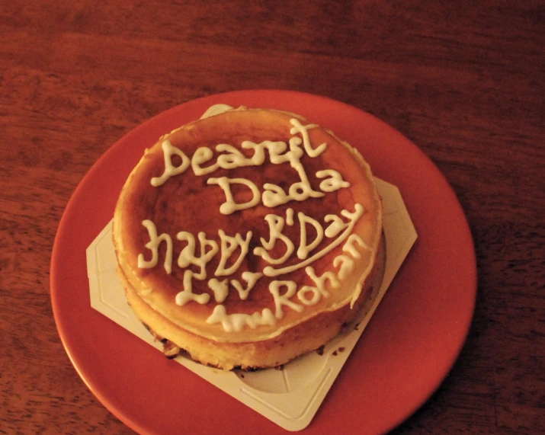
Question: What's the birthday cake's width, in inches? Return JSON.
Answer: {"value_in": 6.2}

